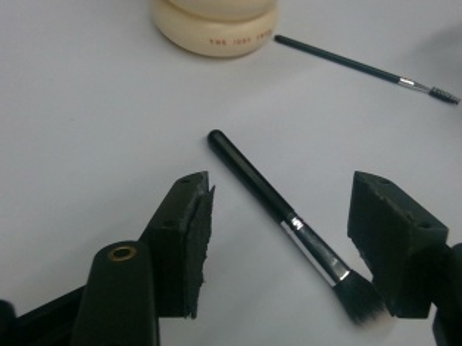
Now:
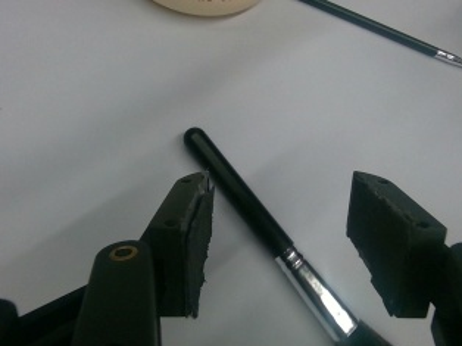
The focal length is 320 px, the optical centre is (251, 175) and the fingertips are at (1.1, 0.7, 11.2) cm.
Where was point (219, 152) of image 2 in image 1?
[237, 148]
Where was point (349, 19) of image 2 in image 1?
[331, 59]
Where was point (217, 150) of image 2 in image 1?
[234, 147]
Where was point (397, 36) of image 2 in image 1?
[369, 69]
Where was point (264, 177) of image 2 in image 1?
[272, 169]
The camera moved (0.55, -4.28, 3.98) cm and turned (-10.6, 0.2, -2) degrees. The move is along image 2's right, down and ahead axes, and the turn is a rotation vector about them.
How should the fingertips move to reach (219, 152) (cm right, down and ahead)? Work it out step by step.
Same point in image 1: (237, 148)
Lens distortion: small
Without the rotation = (237, 148) rotated by (10.6, -0.2, 2) degrees = (237, 86)
Disparity in y = 86 - 152 = -66 px
Pixels from centre = 86 - 175 = -89 px
Depth = (focal length * move down - pixels from centre * move ahead) / disparity = (320 * (-4.28) - (-89) * 3.98) / (-66) = (-1369.6 - (-354.22)) / (-66) = -1015.38 / (-66) = 15.4 cm
Right of the camera = (x - centre x) * depth / focal length = (219 - 251) * 15.4 / 320 = -1.5 cm
Down from the camera = (y - centre y) * depth / focal length = (152 - 175) * 15.4 / 320 = -1.1 cm
From the fingertips = (right, down, depth) - fingertips = (-1.5, -1.1, 15.4) - (1.1, 0.7, 11.2) = (-2.6, -1.8, 4.2) cm
Would the fingertips close on that exact spot? no
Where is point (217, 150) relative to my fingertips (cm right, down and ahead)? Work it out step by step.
Same point in image 1: (234, 147)
Lens distortion: small
Without the rotation = (234, 147) rotated by (10.6, -0.2, 2) degrees = (234, 85)
Disparity in y = 85 - 150 = -65 px
Pixels from centre = 85 - 175 = -90 px
Depth = (focal length * move down - pixels from centre * move ahead) / disparity = (320 * (-4.28) - (-90) * 3.98) / (-65) = (-1369.6 - (-358.2)) / (-65) = -1011.4 / (-65) = 15.6 cm
Right of the camera = (x - centre x) * depth / focal length = (217 - 251) * 15.6 / 320 = -1.7 cm
Down from the camera = (y - centre y) * depth / focal length = (150 - 175) * 15.6 / 320 = -1.2 cm
From the fingertips = (right, down, depth) - fingertips = (-1.7, -1.2, 15.6) - (1.1, 0.7, 11.2) = (-2.8, -1.9, 4.4) cm
Would the fingertips close on that exact spot? no
